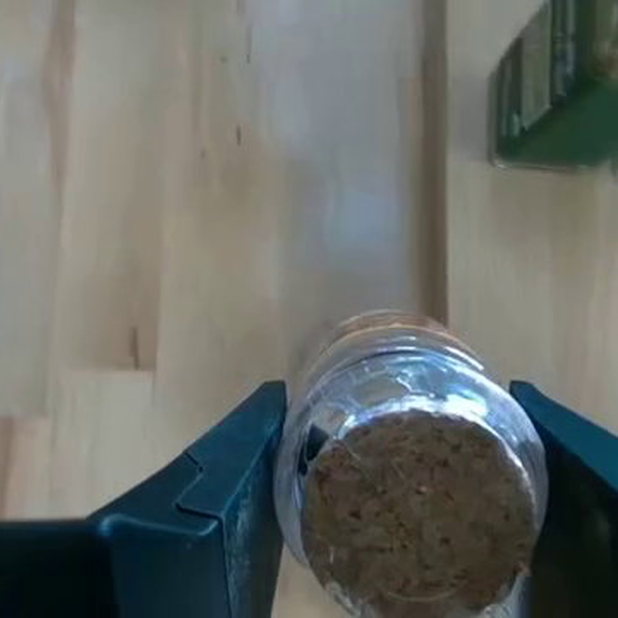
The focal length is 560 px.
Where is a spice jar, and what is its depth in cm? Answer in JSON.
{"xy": [411, 466], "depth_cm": 6.8}
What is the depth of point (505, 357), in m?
0.208
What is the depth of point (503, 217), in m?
0.211
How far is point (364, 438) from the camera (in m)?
0.068
